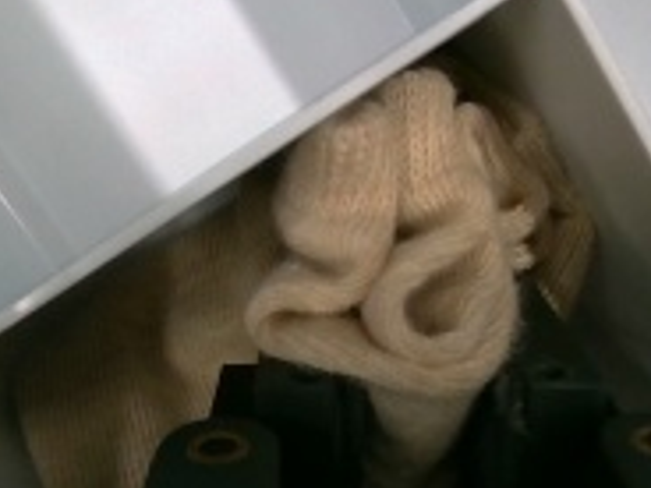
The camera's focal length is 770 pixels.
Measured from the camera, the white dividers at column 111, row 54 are 117 mm away.
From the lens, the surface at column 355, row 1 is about 118 mm away.
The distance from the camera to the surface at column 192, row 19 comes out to 117 mm.
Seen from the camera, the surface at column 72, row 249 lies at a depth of 123 mm.
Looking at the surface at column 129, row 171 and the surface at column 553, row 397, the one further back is the surface at column 129, row 171.
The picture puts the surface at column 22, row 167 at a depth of 120 mm.
